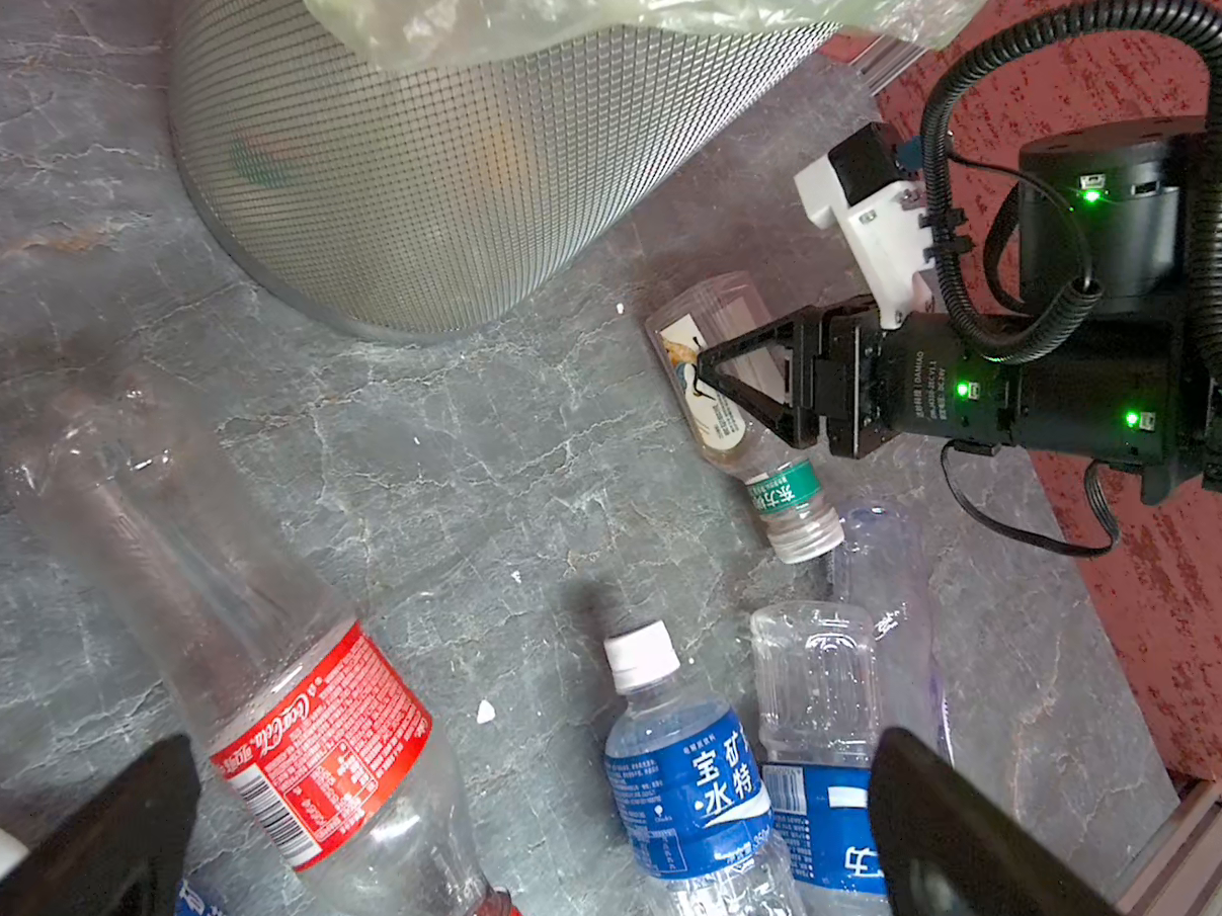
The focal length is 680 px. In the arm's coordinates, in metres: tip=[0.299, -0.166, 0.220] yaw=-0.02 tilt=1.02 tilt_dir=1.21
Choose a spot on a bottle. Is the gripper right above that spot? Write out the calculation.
Bottle: pixel (320, 738)
Going straight down, the gripper lands at: (288, 766)
Error right in the picture ≈ 0.009 m
Error up in the picture ≈ 0.007 m
Picture right, in the arm's axes = (cos(yaw), sin(yaw)) = (cos(-0.02), sin(-0.02)) = (1.000, -0.020)
Picture up, in the arm's axes = (-sin(yaw), cos(yaw)) = (0.020, 1.000)
Move = error right × picture right + error up × picture up = 0.009 × (1.000, -0.020) + 0.007 × (0.020, 1.000) = (0.009, 0.007) m
Goal = tip + move = (0.299, -0.166) + (0.009, 0.007) = (0.308, -0.159) m
Length of the move = √(0.009² + 0.007²) = 0.011 m
Lined up (within 0.02 m)? 0.011 < 0.02, so yes
